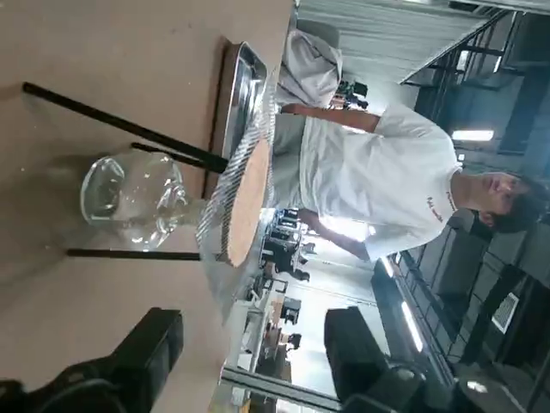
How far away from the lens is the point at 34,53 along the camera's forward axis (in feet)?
0.590

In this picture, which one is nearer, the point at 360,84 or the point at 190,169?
the point at 190,169

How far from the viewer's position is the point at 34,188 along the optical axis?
0.651 feet

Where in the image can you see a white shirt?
(386, 164)

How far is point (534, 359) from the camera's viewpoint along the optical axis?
3495 millimetres

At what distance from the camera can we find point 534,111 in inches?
157.01

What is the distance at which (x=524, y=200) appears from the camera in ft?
3.493

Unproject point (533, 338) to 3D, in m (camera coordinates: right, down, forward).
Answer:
(2.735, 1.375, 3.529)

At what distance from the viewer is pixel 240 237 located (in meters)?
0.200

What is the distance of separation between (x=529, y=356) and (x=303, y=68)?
3.928 meters

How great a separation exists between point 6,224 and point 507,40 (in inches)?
236.59

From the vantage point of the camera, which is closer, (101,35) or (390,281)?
(101,35)

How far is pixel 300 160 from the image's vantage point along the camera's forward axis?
4.017ft

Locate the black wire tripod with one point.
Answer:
[128,129]

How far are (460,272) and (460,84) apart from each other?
318.0cm

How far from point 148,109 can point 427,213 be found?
3.586 ft

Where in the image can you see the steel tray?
[236,94]

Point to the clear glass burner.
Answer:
(133, 197)

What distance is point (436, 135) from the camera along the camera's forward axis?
45.80 inches

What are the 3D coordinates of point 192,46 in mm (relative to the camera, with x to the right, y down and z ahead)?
(-92, -178, 359)

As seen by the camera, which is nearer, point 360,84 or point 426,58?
point 426,58
